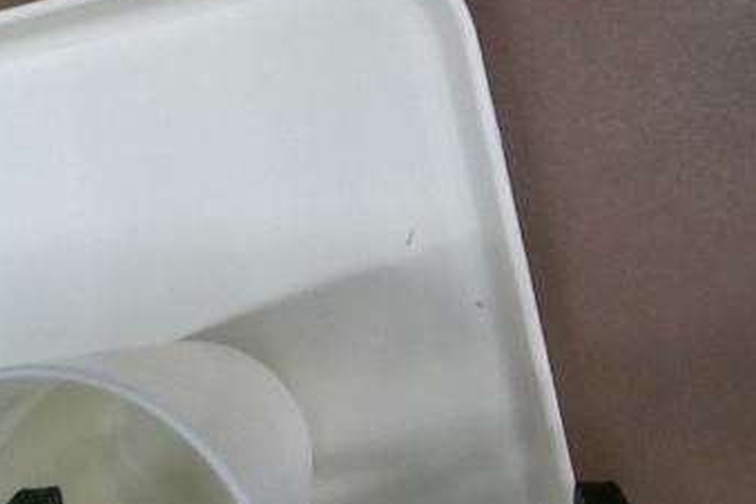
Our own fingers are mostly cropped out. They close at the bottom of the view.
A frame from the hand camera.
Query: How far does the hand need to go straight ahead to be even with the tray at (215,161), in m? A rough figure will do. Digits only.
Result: 0.06
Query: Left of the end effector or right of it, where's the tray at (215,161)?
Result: left
